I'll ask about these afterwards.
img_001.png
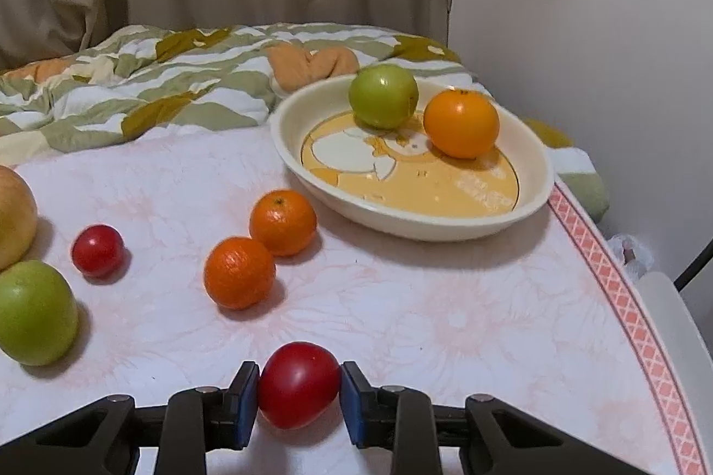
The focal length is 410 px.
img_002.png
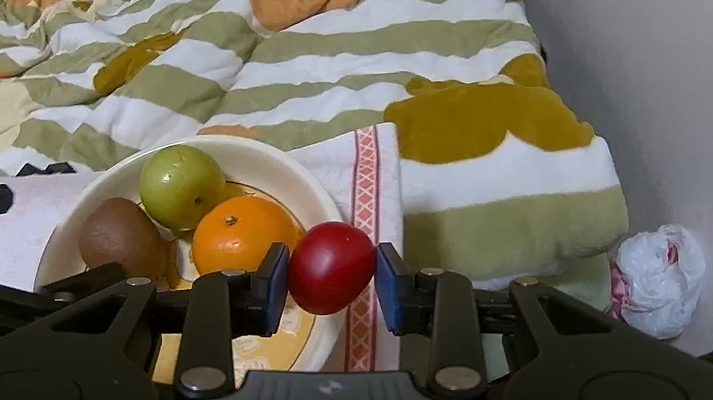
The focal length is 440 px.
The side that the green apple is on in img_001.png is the left.
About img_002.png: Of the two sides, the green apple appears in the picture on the left.
